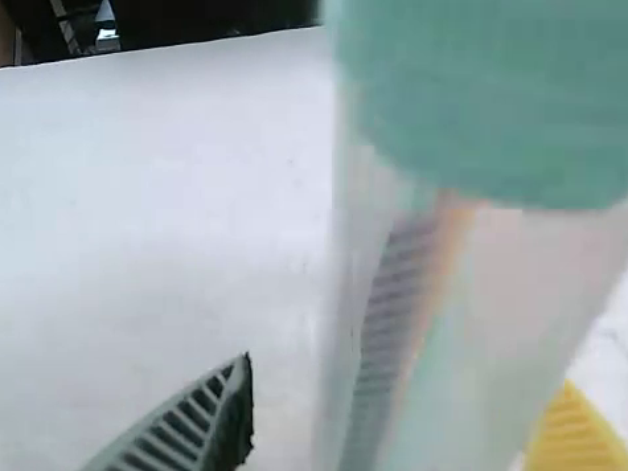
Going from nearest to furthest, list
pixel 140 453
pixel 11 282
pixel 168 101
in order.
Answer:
1. pixel 140 453
2. pixel 11 282
3. pixel 168 101

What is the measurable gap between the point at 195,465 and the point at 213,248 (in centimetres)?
23.2

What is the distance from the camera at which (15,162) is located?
0.38 meters

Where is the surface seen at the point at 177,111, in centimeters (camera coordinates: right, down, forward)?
(-9.6, -8.7, 41.8)

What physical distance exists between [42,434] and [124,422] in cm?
3.6

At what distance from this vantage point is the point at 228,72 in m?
0.45

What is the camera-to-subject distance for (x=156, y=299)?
30.3cm

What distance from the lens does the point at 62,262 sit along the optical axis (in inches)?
12.73

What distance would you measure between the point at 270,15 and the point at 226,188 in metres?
0.30

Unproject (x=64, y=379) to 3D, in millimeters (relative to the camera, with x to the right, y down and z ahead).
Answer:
(-117, 67, 273)

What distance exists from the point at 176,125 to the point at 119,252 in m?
0.12

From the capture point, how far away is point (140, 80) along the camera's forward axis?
0.45 metres

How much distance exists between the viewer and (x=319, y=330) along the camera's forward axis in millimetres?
287

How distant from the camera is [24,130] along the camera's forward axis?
1.336 ft

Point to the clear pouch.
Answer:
[462,331]

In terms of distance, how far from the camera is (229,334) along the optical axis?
0.939 feet

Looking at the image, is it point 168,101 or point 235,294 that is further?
point 168,101

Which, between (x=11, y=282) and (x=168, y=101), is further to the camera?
(x=168, y=101)
